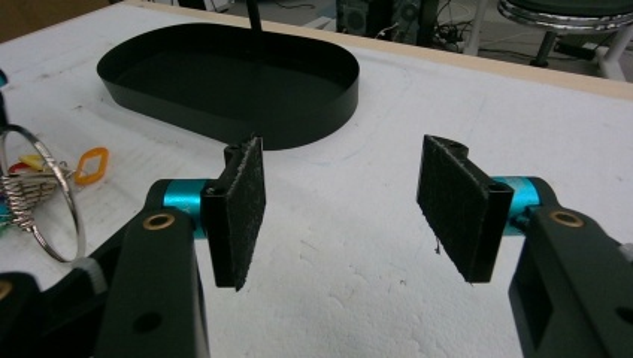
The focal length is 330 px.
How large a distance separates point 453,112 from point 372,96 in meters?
0.08

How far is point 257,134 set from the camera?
257mm

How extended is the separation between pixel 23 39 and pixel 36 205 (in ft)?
1.44

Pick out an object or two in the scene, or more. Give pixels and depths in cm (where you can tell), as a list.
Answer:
- orange tag (91,164): 27.3 cm
- tray (230,82): 35.5 cm
- ring (51,196)

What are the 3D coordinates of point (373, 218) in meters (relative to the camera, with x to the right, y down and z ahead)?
(0.038, 0.026, 0.212)

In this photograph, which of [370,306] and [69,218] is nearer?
[370,306]

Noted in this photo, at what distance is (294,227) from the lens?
212 millimetres

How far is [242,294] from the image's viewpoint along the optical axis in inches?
7.16

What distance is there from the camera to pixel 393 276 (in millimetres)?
183

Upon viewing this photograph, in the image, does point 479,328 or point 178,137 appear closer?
point 479,328

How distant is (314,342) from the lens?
0.16m

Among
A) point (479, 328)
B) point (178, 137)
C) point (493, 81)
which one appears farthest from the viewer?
point (493, 81)

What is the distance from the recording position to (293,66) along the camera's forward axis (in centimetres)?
36.8

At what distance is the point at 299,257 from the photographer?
0.643ft

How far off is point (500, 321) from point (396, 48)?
34.8 centimetres

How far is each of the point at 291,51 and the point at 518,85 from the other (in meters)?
0.24

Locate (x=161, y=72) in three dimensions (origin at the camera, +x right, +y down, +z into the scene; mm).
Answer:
(-184, -127, 386)

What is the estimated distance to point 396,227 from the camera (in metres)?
0.21
